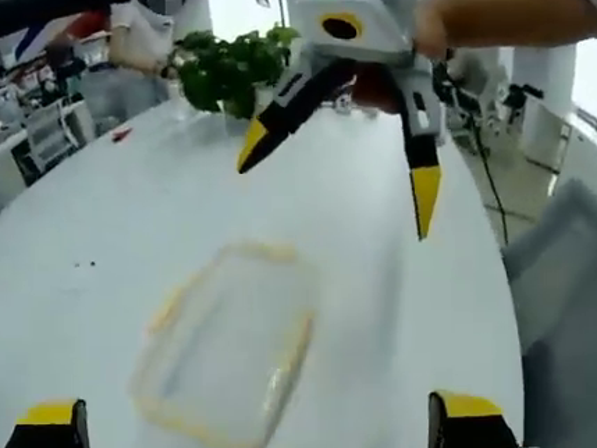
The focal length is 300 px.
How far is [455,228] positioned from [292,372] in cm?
33.8

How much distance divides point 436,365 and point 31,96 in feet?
17.014

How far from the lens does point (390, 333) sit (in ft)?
0.934

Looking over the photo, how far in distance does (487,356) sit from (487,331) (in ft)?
0.113

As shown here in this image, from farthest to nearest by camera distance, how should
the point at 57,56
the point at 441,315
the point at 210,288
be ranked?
the point at 57,56 → the point at 210,288 → the point at 441,315

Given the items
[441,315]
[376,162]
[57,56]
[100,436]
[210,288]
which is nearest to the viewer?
[100,436]

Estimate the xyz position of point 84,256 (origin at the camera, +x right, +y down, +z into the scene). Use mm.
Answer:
(-341, 43, 382)

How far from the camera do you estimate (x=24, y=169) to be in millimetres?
1824

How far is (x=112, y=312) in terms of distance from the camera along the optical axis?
299mm

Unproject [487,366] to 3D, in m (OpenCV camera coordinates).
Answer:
(0.211, 0.141, 0.243)

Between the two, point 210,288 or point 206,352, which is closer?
point 206,352

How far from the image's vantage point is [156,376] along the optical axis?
0.240m

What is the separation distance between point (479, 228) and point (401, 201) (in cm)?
14.5

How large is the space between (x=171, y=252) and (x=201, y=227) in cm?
6.3

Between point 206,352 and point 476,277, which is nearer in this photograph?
point 206,352

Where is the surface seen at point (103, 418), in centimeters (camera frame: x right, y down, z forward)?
(-18.5, 18.5, 19.3)

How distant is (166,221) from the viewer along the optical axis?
447 mm

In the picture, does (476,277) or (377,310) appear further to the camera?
(476,277)

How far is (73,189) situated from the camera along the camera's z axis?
0.584 m

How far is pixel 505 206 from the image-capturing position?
196.7 cm

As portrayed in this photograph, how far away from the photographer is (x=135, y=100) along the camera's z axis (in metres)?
1.292

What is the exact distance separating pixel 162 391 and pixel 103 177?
1.969ft

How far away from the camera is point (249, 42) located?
65.1 centimetres
